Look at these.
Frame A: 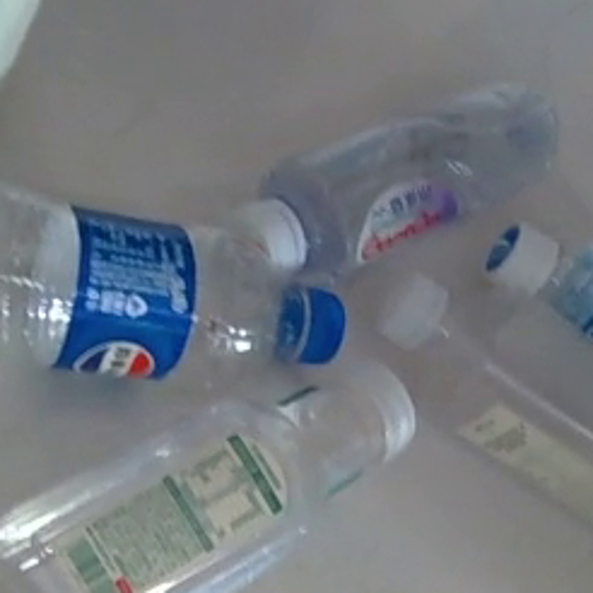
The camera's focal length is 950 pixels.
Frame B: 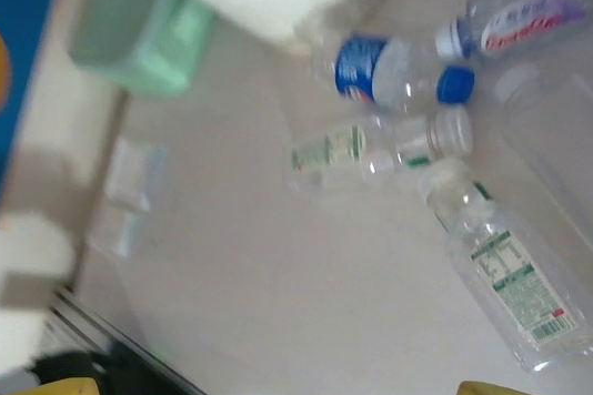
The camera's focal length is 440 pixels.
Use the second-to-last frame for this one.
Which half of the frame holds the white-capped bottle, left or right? Left
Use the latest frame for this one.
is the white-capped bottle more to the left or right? Right
